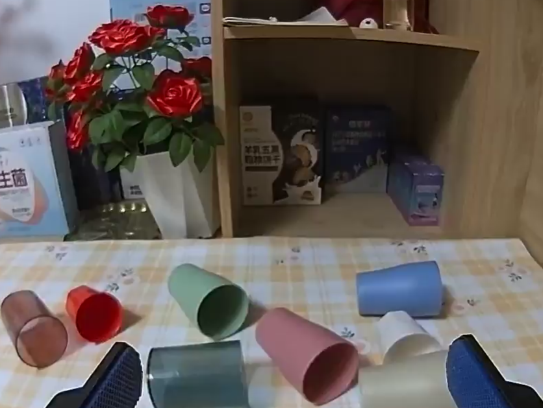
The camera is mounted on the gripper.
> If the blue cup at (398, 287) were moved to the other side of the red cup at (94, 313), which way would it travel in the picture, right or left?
left
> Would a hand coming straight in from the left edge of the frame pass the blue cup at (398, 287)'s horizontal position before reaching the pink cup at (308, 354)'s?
no
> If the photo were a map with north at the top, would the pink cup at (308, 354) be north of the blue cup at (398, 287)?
no
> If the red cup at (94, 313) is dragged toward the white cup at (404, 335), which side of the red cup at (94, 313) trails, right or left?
left
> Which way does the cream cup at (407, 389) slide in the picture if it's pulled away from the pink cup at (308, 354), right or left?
right
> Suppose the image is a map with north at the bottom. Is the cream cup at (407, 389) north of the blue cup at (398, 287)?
yes
